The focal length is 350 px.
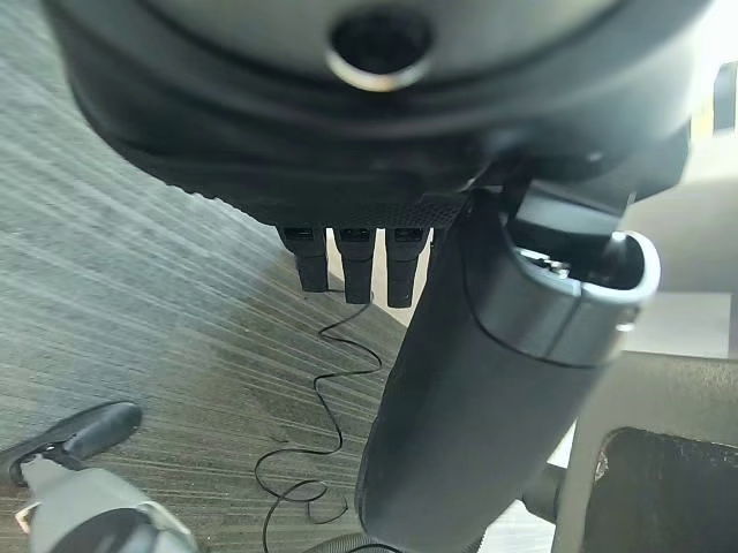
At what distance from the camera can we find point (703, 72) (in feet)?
0.140

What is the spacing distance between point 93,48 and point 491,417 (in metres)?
0.089

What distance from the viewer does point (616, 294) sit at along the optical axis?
6.2 cm

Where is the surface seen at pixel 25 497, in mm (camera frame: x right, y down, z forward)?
(-530, 300, 492)

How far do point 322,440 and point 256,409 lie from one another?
0.223 m

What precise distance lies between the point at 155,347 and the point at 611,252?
0.724 metres

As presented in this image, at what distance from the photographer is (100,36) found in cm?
3.9

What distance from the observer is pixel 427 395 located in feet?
0.272

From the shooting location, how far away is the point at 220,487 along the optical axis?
0.715 meters

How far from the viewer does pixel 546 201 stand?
62 millimetres

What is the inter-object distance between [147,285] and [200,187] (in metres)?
0.665

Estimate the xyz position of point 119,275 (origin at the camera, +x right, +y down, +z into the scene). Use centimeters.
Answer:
(-44.6, -2.6, 57.5)

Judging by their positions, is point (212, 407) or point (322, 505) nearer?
point (212, 407)

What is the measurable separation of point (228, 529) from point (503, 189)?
91.5 centimetres

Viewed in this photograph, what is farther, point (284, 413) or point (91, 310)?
point (284, 413)

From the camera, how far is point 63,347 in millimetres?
528

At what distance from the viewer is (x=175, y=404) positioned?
64.8 cm

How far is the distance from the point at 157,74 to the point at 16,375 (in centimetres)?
69.1

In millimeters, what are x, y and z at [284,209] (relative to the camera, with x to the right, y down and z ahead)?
(-28, -22, 93)

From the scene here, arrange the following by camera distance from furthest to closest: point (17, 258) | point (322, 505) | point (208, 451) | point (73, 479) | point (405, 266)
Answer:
point (322, 505) > point (208, 451) > point (17, 258) > point (73, 479) > point (405, 266)

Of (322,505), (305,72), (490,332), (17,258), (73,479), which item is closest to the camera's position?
(305,72)

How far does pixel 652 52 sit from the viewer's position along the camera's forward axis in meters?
0.041
